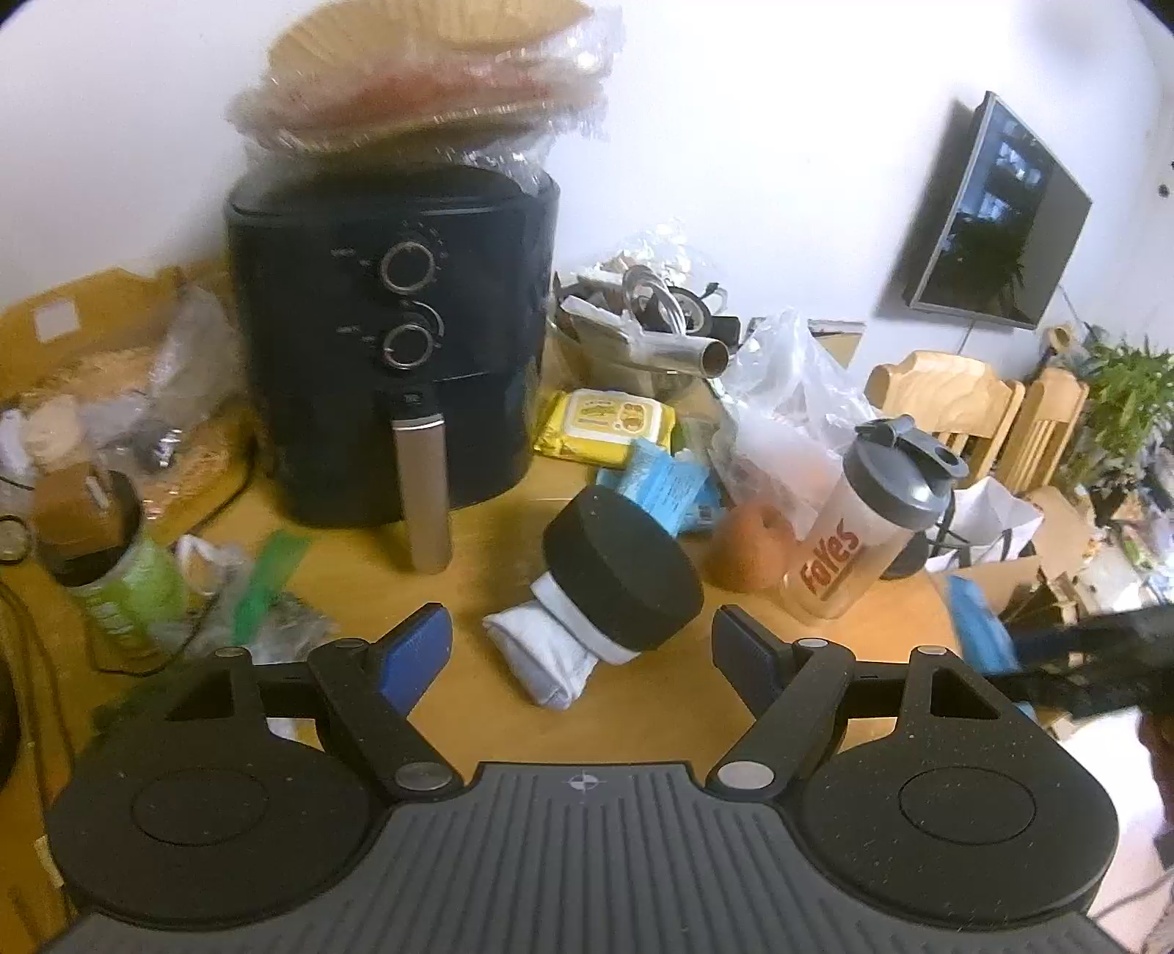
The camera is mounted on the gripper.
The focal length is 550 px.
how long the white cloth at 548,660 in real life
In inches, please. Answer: 3.0in
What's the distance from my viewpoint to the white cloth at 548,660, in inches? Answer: 13.5in
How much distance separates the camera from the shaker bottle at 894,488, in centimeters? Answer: 33.1cm
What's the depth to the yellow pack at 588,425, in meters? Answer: 0.534m
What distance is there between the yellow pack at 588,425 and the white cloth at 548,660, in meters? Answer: 0.258m
